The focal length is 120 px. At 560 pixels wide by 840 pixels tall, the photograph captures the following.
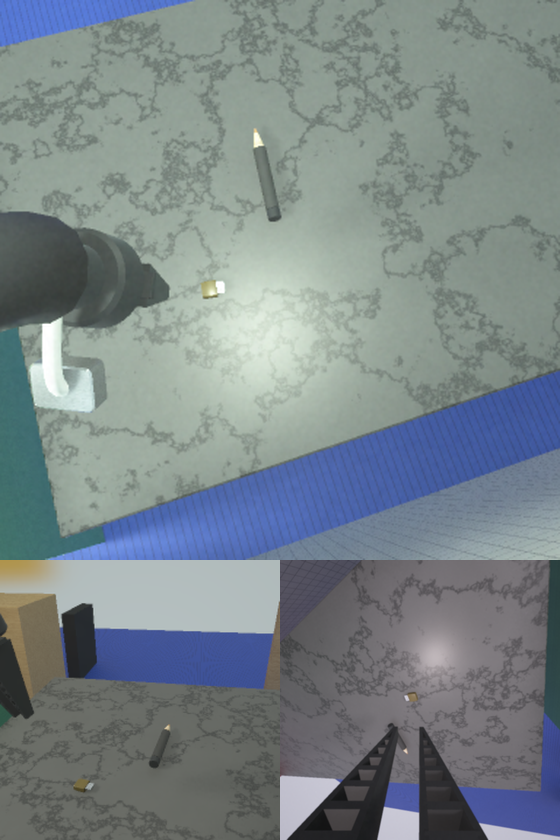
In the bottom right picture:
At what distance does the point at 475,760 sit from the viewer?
0.370 m

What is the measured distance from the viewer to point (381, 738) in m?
0.417

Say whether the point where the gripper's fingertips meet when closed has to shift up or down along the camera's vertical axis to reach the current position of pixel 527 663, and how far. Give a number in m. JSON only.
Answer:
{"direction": "up", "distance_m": 0.092}

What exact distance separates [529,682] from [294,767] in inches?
54.20

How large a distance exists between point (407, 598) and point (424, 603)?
27mm

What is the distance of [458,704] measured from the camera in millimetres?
272

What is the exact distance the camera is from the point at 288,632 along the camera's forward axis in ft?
2.041

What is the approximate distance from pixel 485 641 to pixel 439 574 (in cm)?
11.1

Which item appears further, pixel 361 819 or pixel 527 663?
pixel 527 663

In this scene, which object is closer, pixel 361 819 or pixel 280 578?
pixel 361 819

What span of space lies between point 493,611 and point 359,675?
0.913 feet

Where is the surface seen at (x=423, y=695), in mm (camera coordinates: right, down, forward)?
(8, -10, 279)

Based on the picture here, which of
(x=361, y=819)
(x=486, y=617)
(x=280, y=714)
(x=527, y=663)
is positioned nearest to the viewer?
(x=361, y=819)

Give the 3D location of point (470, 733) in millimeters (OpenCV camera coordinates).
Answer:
(127, 83, 311)

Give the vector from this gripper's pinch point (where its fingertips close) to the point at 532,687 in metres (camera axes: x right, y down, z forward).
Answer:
(0.208, -0.056, 0.083)

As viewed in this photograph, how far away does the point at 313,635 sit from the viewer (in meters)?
0.256

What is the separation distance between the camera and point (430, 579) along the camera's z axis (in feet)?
0.552

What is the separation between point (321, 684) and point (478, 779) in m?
0.569

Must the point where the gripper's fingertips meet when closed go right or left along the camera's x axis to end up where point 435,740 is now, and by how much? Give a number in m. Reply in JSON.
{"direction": "right", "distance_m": 0.058}

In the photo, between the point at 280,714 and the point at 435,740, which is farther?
the point at 280,714

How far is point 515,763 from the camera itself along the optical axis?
1.101 feet

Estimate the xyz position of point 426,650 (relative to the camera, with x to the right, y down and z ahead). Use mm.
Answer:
(11, -88, 222)

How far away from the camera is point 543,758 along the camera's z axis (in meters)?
1.496

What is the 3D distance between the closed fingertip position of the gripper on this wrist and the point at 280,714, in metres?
0.640

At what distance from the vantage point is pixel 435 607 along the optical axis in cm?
18.4

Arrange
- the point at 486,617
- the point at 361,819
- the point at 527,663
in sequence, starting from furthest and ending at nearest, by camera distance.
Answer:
1. the point at 527,663
2. the point at 486,617
3. the point at 361,819

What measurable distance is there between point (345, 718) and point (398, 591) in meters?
0.374
